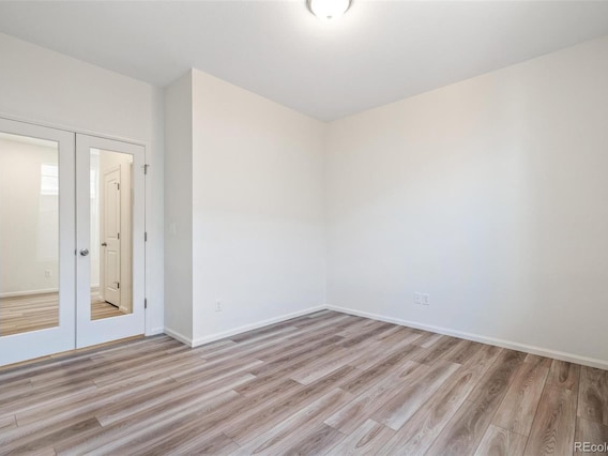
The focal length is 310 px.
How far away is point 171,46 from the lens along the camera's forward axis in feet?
9.44

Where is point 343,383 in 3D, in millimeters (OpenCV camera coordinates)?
(307, 1234, 2457)

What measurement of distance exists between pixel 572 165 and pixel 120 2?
13.2 feet

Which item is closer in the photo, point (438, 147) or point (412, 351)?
point (412, 351)

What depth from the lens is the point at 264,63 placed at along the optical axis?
126 inches

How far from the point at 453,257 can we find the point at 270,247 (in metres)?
2.23

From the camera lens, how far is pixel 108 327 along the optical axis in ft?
10.8

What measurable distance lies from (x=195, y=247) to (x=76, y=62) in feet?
7.18

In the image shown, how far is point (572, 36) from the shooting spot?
108 inches

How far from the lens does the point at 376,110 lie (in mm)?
4293

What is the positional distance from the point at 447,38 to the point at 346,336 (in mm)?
3154

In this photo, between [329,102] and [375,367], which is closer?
[375,367]

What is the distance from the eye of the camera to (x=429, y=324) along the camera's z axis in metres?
3.77

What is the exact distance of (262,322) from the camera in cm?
395

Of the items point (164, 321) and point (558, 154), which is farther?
point (164, 321)

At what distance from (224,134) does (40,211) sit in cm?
194

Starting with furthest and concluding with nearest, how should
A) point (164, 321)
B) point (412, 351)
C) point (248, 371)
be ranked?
point (164, 321), point (412, 351), point (248, 371)

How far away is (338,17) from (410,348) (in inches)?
123

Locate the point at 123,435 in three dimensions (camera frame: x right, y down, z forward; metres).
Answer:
(-1.07, 1.22, 1.81)

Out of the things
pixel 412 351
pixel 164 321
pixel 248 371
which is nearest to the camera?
pixel 248 371

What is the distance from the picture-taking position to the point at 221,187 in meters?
3.54

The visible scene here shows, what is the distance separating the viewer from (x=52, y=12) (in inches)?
95.1

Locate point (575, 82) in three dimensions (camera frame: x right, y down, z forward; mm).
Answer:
(2479, -1327, 2861)
